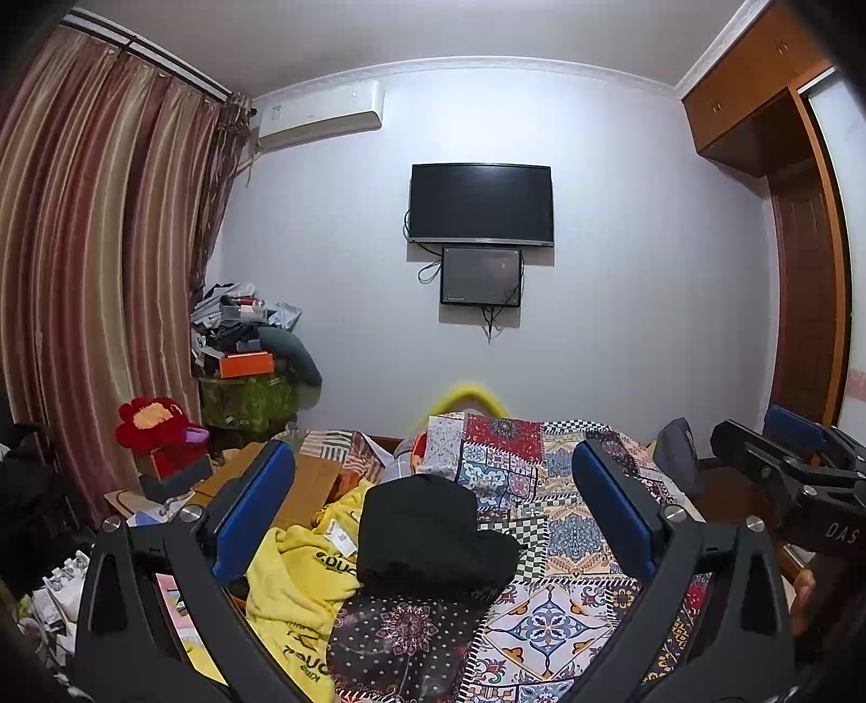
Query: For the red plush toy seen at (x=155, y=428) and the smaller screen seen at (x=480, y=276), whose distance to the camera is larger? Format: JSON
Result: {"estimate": "smaller screen"}
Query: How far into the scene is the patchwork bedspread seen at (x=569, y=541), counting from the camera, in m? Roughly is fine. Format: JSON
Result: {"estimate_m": 0.50}
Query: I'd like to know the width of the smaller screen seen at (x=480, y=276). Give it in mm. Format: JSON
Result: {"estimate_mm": 387}
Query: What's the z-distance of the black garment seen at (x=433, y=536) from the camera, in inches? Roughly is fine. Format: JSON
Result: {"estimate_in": 19}
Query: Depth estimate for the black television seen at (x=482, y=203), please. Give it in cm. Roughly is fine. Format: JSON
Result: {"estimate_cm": 153}
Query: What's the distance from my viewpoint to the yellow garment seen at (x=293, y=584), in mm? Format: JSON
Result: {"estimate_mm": 389}
